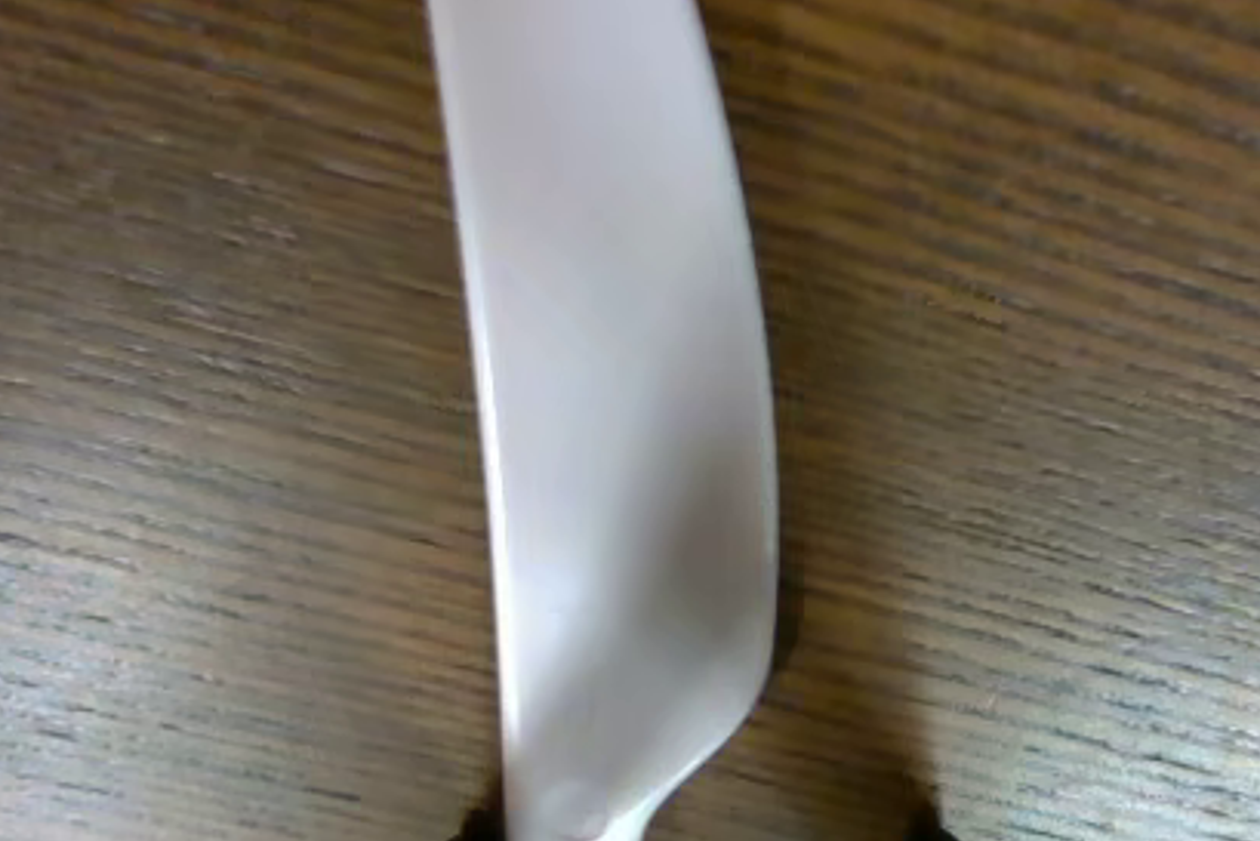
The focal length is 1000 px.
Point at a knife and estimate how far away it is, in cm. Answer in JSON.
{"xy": [614, 435], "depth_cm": 7.6}
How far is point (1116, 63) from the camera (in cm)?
6.7
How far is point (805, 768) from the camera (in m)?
0.093
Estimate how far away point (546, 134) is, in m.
0.068
